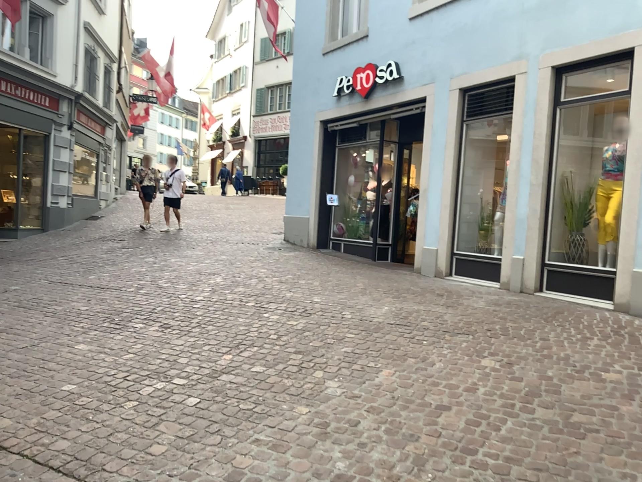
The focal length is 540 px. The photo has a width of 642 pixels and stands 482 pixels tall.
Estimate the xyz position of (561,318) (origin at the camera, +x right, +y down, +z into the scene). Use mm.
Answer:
(2258, 711, 4922)

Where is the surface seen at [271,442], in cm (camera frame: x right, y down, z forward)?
(-23, 103, 275)

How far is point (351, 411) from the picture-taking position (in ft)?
10.1

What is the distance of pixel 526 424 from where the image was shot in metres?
2.90

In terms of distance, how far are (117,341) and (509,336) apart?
10.6 ft

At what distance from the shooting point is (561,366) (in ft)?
12.2

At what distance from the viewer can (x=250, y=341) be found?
173 inches

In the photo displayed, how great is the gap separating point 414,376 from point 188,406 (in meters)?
1.47

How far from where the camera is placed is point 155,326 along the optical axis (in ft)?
16.0

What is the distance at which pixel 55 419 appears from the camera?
307cm

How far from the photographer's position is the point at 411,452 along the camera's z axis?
2629 mm

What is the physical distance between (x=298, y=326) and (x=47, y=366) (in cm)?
200

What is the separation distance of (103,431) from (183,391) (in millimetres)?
607

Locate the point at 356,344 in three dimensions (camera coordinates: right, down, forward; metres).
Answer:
(0.32, 0.82, 4.28)

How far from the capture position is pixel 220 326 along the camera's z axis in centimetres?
481

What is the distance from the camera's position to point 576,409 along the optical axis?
3.07 m
